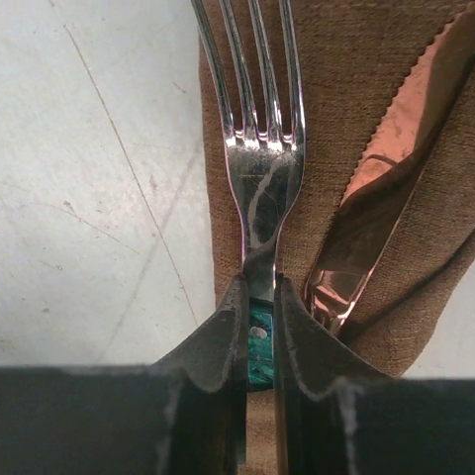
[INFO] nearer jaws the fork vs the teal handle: teal handle
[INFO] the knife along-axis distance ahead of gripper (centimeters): 1.6
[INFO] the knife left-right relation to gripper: right
